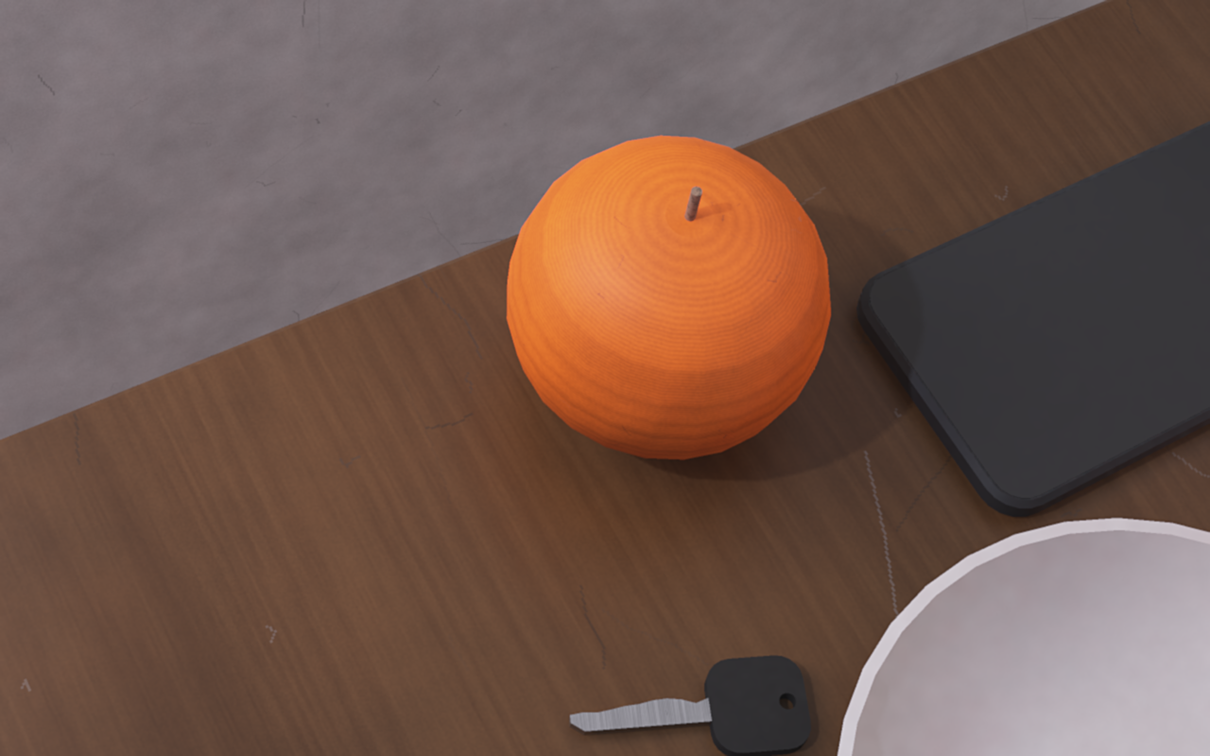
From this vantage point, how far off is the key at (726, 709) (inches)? 18.9 inches
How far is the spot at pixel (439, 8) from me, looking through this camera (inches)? 34.1 inches
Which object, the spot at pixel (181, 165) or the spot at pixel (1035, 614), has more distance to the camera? the spot at pixel (181, 165)
